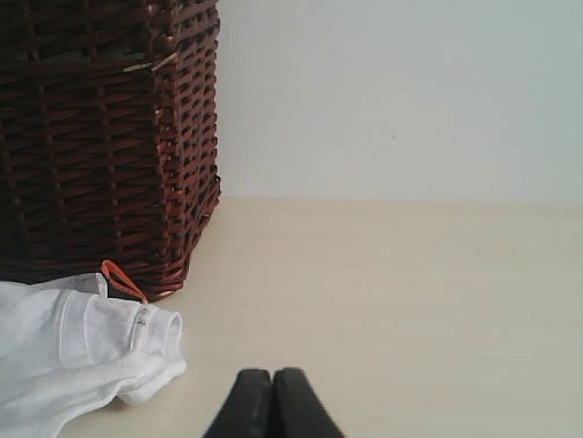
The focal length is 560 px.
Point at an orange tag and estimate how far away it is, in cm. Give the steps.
Position in the image: (113, 274)
Edges: (102, 263), (137, 298)
Size in pixels = √((137 - 102)² + (298 - 263)²) = 49 px
Actual size ≈ 4.0 cm
Distance = focal length × actual size / size in pixels = 560 × 4.0 / 49 = 45.7 cm
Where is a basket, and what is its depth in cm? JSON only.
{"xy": [60, 119], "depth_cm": 42.5}
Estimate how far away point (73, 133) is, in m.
0.431
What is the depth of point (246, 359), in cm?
41.6
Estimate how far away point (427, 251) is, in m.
0.564
